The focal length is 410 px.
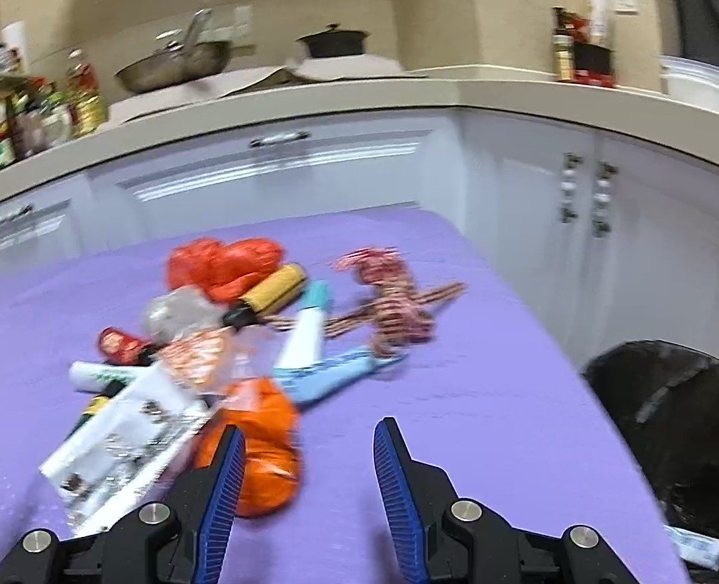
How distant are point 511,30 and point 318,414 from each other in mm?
1098

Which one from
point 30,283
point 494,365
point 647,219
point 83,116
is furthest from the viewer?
point 83,116

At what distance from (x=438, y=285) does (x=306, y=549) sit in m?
0.23

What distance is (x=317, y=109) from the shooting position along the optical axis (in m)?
0.76

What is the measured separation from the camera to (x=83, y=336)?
28.9 cm

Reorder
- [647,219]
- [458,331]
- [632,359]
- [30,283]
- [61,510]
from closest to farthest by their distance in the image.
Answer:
[61,510] < [458,331] < [632,359] < [30,283] < [647,219]

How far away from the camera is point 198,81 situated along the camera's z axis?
0.80 metres

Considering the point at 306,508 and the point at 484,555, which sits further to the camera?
the point at 306,508

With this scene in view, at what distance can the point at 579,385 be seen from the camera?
0.21 meters

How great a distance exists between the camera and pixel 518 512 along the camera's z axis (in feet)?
0.47

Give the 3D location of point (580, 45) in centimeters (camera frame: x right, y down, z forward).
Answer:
(60.2, -66.3, 81.5)

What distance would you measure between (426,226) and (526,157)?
401mm

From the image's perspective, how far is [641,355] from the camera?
0.34 m

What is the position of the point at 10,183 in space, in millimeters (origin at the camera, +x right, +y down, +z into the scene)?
(-704, -253, 588)

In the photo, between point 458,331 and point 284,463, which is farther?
point 458,331

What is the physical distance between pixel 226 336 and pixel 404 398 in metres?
0.11

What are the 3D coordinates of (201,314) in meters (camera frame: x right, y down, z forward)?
(-0.105, 0.014, 0.256)

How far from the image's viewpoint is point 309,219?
0.49 metres

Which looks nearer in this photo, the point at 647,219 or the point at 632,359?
the point at 632,359

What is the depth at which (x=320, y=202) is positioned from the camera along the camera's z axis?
854mm

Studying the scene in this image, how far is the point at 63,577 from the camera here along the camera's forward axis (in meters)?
0.05

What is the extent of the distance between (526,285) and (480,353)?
2.051ft

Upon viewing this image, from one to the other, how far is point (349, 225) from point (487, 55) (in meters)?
0.77
